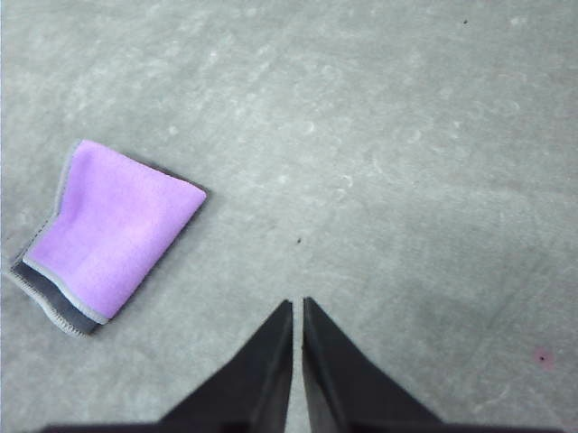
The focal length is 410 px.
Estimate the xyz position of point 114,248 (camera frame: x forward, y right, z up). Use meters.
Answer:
(0.295, -0.131, -0.024)

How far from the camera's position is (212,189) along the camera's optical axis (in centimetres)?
33.0

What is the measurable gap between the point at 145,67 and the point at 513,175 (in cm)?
36.5

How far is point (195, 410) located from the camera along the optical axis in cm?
7.0

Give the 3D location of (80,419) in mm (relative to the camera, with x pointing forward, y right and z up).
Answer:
(265, -140, -133)

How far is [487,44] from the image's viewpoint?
33.5cm

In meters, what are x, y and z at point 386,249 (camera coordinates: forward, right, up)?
(0.271, 0.060, -0.023)

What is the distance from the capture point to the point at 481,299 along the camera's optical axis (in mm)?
242

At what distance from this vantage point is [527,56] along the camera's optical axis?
320 mm

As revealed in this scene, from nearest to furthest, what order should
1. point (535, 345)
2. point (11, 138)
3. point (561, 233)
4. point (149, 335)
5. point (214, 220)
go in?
point (535, 345), point (561, 233), point (149, 335), point (214, 220), point (11, 138)

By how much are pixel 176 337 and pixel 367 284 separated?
13.3 cm

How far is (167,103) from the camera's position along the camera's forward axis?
0.394 metres

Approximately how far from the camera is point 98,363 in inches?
11.09

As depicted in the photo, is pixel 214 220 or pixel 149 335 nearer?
pixel 149 335

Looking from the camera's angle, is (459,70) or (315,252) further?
(459,70)

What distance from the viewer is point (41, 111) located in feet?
1.440

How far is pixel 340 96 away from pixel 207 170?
0.419 ft

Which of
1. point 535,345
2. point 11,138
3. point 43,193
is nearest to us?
point 535,345

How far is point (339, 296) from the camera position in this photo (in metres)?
0.263

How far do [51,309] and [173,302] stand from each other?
91mm

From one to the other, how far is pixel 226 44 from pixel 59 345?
12.26 inches

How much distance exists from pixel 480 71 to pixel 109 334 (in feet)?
1.122

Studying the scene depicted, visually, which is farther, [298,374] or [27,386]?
[27,386]
